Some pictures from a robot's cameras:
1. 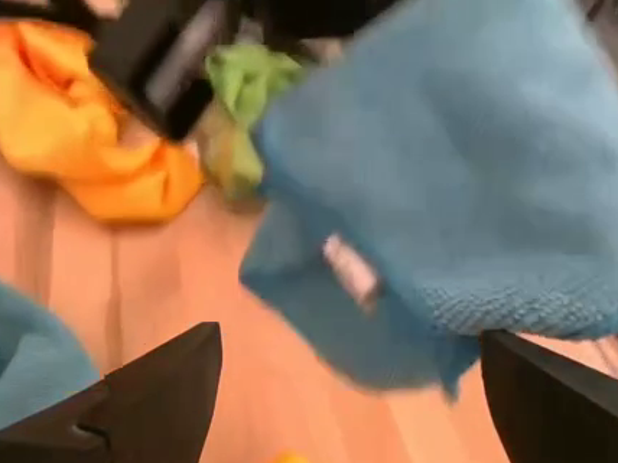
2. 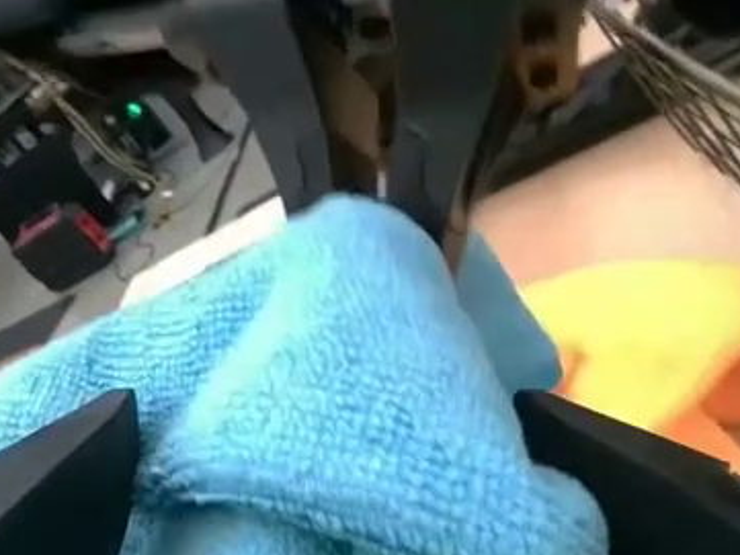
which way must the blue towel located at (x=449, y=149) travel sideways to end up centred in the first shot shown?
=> Left.
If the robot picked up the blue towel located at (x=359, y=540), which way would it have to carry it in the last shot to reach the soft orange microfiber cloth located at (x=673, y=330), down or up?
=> Up.
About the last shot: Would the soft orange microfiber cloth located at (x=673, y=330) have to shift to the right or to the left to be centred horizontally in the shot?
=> Left.
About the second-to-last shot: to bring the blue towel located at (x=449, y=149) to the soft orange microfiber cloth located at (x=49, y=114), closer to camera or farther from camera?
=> Farther.
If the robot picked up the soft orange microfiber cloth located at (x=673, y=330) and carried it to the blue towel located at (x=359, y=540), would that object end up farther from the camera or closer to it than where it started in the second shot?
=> Closer.
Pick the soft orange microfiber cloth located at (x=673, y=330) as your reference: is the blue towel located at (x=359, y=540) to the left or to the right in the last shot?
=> Left.
